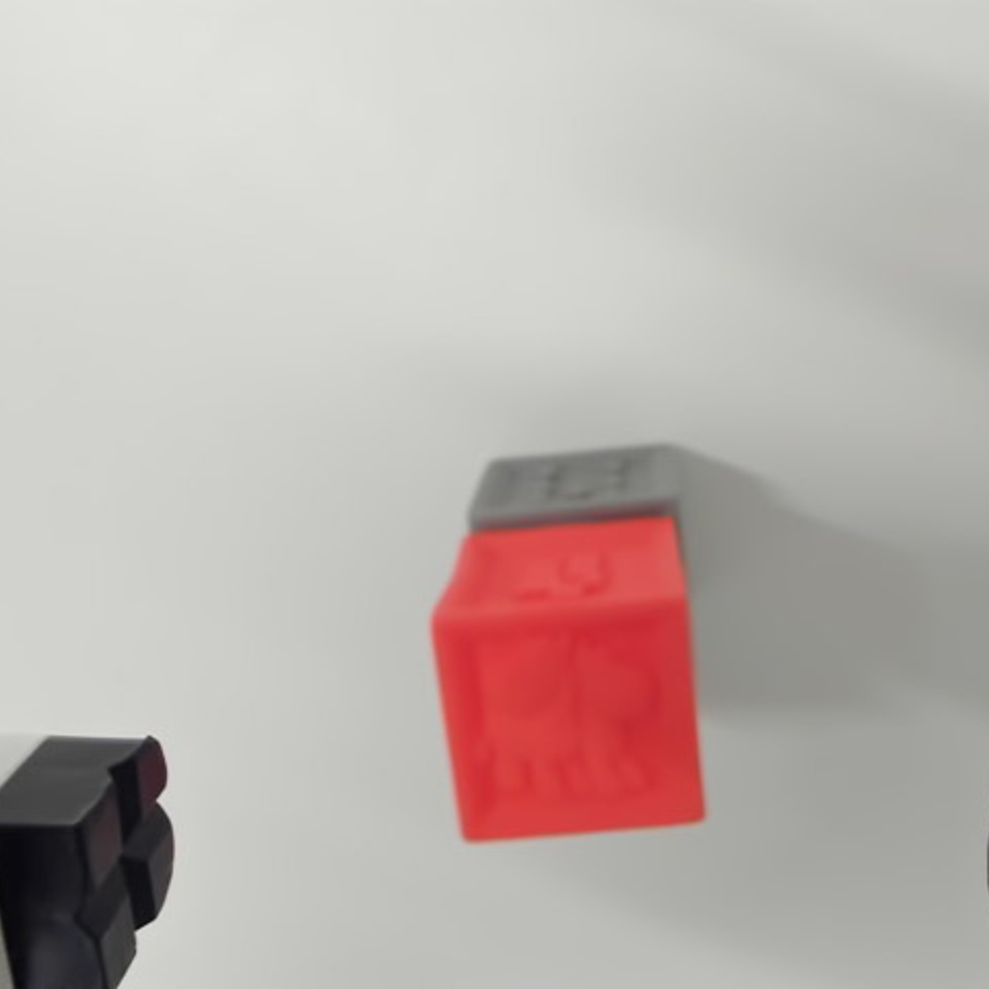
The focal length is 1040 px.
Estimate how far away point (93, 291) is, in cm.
29.6
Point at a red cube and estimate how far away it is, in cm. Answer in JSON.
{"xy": [559, 619], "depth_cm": 21.4}
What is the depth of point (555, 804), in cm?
22.1
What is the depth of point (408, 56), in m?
0.278
